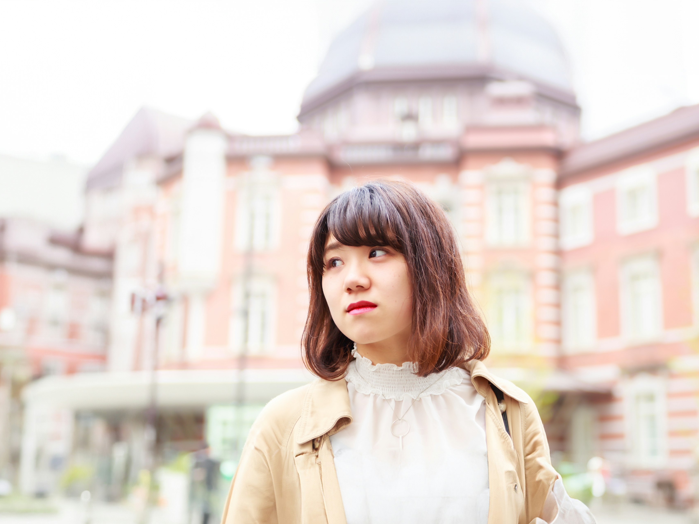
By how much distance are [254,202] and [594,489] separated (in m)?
8.56

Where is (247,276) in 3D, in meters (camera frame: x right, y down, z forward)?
(-2.07, 0.29, 15.16)

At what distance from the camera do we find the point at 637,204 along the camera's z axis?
1423cm

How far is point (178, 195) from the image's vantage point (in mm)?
16309

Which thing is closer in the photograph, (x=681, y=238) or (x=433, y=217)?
(x=433, y=217)

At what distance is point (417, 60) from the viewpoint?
56.9 feet

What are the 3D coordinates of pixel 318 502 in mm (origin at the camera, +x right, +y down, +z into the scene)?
(-48, 368, 1138)

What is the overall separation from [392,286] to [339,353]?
0.71 feet

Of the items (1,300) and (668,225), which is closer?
(668,225)

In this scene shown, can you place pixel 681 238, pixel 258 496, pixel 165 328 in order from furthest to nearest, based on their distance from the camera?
pixel 165 328, pixel 681 238, pixel 258 496

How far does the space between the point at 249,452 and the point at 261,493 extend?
0.23ft

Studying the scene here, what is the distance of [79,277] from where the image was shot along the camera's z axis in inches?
693

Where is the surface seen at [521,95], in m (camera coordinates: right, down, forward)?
(3.74, -3.62, 16.21)

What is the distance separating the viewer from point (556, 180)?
1534cm

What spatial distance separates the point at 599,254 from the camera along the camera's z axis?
1449cm

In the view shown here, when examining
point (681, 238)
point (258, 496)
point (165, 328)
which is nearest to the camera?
point (258, 496)

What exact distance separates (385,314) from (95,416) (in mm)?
17723

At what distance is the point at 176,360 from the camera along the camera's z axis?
15.5m

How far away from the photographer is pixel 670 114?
1402cm

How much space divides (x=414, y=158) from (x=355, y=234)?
48.4 feet

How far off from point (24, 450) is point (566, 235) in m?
12.5

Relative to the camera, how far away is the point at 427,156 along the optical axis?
51.8 feet

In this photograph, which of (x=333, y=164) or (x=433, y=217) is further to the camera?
(x=333, y=164)
